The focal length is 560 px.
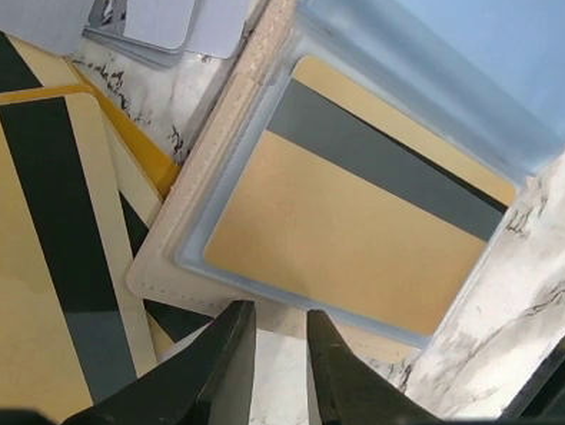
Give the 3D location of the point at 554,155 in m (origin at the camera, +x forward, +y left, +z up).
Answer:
(0.168, -0.082, 0.017)

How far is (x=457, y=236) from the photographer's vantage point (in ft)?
0.543

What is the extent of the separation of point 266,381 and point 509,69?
0.117m

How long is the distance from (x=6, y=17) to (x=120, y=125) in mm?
30

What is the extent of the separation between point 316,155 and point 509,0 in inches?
2.40

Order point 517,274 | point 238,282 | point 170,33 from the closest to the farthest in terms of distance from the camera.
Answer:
point 170,33 → point 238,282 → point 517,274

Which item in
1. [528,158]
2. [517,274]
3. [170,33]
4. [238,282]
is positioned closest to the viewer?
[170,33]

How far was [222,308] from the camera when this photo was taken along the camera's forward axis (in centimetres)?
14.9

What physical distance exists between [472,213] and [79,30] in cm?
11.5

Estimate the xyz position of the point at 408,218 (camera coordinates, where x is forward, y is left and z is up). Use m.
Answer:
(0.155, -0.035, -0.002)

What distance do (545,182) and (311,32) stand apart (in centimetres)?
10.2

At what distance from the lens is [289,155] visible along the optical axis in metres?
0.134

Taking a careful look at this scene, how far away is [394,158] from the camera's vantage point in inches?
5.75

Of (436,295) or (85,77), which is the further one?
(436,295)

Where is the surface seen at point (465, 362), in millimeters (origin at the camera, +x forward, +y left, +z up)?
(213, -72, -59)

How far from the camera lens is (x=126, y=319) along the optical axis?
14.2 centimetres

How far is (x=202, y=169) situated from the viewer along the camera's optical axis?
0.428 feet

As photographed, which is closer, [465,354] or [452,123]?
[452,123]

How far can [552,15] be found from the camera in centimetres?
14.5

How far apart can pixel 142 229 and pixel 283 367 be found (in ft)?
0.233

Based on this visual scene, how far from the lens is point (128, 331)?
0.470ft

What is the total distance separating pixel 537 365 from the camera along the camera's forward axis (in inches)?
9.16

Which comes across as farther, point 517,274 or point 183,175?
point 517,274
